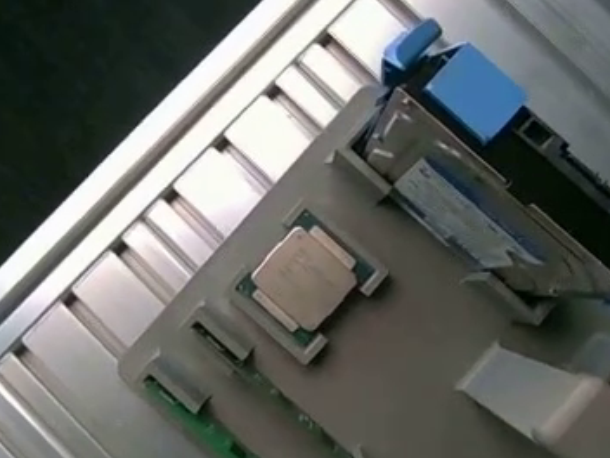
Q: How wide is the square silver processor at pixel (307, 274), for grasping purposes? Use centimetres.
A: Maybe 4.5 cm.
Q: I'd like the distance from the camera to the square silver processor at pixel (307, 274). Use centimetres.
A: About 34.8 cm.
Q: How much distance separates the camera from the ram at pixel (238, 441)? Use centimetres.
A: Around 35.7 cm.
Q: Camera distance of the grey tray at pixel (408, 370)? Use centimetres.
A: I'd estimate 35.7 cm.
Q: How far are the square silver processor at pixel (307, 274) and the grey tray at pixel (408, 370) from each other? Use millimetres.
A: Roughly 74 mm in a straight line.
